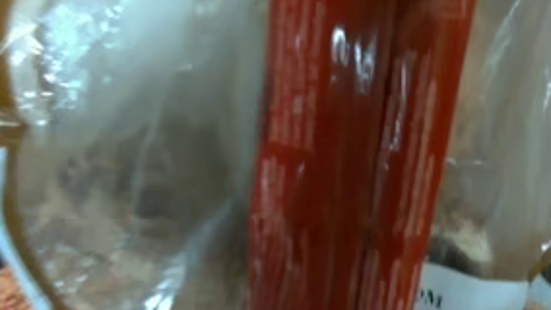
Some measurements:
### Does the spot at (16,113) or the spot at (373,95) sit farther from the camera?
spot at (16,113)

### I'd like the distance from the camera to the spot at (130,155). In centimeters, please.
11.2

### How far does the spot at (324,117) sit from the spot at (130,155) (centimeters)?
4.1

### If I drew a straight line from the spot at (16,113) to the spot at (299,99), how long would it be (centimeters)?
6.5

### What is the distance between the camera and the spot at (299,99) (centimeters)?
8.6

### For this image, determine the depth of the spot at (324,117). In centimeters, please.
8.6

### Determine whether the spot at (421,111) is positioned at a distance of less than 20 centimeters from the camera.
Yes.

